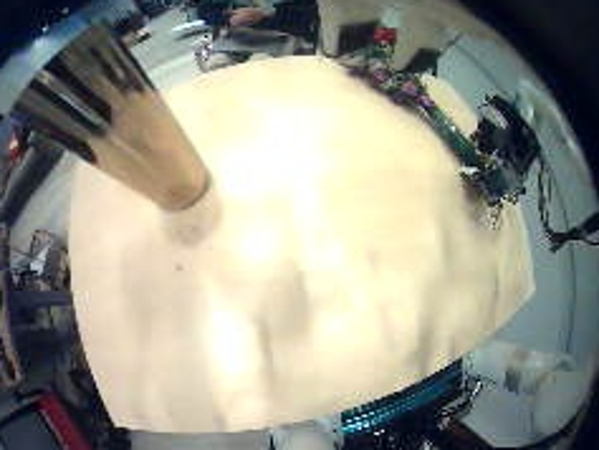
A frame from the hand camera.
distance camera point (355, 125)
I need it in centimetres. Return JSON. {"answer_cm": 36.5}
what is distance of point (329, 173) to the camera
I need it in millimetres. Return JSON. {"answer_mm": 321}
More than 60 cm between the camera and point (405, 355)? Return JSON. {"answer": false}
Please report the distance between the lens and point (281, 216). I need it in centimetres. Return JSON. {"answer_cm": 28.9}
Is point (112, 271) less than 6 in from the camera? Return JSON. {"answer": false}
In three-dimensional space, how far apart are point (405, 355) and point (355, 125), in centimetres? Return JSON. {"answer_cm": 41.9}
